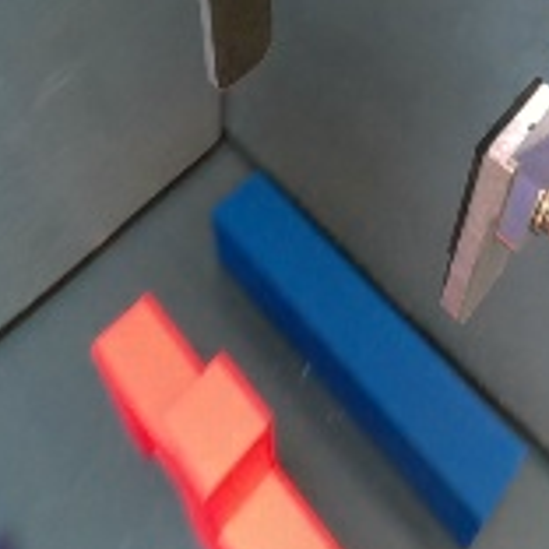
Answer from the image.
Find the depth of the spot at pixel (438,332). 0.323 m.
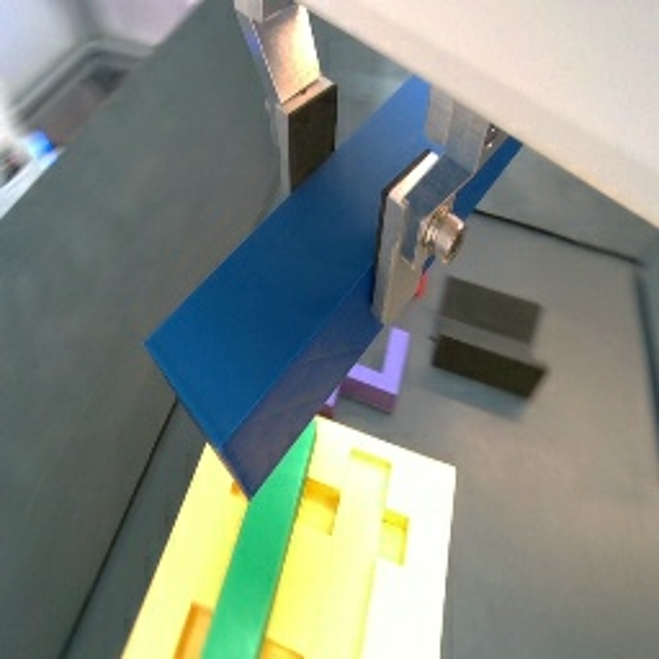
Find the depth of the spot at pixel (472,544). 0.395 m.
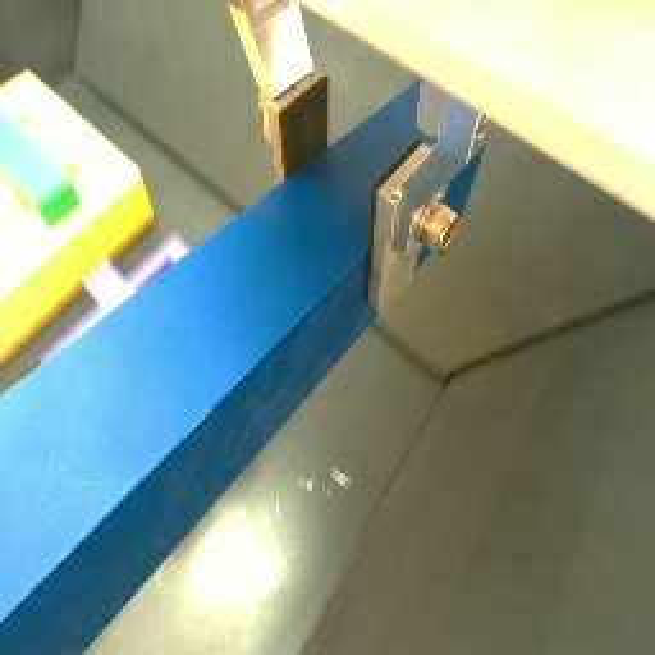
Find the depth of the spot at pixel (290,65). 0.130 m.
